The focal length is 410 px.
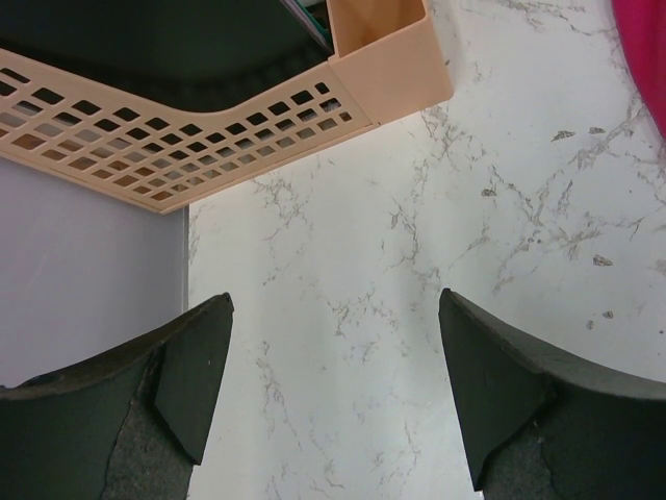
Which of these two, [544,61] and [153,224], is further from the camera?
[153,224]

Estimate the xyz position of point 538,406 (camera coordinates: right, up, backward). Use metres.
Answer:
(0.037, -0.029, -0.076)

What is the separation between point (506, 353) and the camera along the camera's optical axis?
9.0 centimetres

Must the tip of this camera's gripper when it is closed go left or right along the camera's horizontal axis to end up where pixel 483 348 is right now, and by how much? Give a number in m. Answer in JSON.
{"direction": "right", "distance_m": 0.039}

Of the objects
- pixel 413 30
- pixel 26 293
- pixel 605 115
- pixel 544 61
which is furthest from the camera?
pixel 26 293

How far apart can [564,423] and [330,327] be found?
267 millimetres

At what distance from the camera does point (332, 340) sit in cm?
32.5

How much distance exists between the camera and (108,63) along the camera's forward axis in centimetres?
25.3

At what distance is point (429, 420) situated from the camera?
28.1 cm

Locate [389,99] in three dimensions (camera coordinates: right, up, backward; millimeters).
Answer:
(39, 118, -316)

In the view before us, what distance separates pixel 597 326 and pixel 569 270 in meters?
0.038

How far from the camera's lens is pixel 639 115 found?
0.265 meters

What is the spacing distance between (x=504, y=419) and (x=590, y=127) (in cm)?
26.0

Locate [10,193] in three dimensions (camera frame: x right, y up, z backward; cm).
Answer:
(-26.3, 4.7, -32.3)

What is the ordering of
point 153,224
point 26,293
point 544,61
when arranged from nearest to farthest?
point 544,61
point 26,293
point 153,224

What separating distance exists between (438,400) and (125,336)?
29.7 centimetres

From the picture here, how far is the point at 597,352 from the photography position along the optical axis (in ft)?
0.811

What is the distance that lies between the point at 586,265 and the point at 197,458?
0.252 metres

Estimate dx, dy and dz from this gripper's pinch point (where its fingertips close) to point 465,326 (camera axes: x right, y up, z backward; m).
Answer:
(0.039, -0.003, 0.031)

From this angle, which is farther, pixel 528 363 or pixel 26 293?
pixel 26 293

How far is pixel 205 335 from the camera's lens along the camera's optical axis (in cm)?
11.8

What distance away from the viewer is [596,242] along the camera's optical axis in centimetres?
26.0

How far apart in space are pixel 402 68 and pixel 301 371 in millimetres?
242

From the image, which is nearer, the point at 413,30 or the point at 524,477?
the point at 524,477

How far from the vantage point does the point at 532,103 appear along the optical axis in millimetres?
297

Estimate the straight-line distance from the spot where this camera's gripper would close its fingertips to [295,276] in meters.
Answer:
0.206

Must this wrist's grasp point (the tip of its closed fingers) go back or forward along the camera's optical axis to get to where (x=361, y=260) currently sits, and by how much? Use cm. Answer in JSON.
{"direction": "forward", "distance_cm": 17.9}
